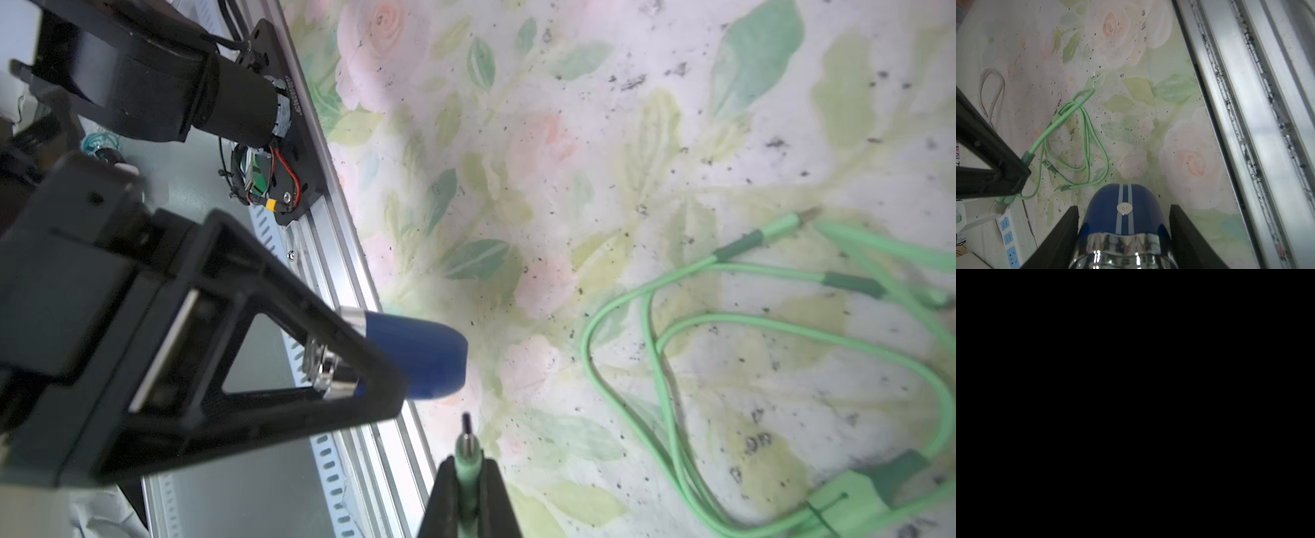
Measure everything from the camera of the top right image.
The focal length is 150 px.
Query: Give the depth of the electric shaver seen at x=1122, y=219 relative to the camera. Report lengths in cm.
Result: approx. 8.0 cm
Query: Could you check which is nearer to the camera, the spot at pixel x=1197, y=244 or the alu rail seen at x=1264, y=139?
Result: the spot at pixel x=1197, y=244
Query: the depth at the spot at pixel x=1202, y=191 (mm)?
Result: approx. 158 mm
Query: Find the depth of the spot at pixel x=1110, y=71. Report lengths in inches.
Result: approx. 8.0 in
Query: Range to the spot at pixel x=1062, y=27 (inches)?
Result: approx. 9.6 in
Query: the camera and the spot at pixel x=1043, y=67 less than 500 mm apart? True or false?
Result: true
